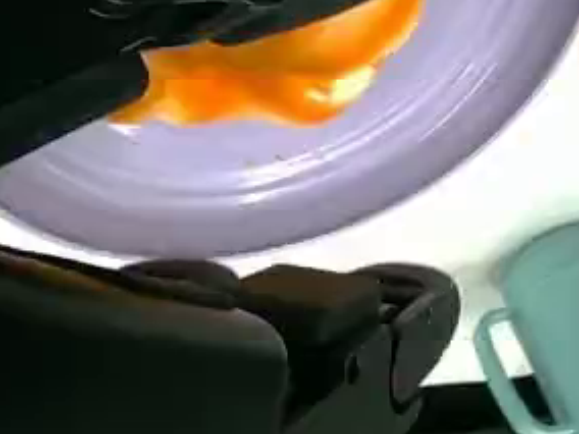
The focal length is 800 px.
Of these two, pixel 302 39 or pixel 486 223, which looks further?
pixel 486 223

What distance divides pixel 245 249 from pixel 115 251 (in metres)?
0.047

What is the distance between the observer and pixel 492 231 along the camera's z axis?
381 millimetres

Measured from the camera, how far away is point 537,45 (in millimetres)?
252

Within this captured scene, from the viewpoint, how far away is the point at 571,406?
366mm

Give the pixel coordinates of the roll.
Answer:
[284, 43]

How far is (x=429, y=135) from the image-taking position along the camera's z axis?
0.282m

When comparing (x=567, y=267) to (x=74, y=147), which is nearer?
(x=74, y=147)

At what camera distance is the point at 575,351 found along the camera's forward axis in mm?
368

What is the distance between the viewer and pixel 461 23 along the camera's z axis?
0.253 m

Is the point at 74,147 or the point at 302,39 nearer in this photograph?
the point at 302,39

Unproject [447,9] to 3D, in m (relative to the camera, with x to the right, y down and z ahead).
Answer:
(0.050, -0.066, 0.248)

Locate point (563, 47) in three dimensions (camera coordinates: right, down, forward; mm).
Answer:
(87, -54, 248)

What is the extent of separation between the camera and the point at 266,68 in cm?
20.4

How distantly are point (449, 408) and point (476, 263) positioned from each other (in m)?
0.544

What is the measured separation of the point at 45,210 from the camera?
0.249 meters

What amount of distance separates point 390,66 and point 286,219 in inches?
2.68
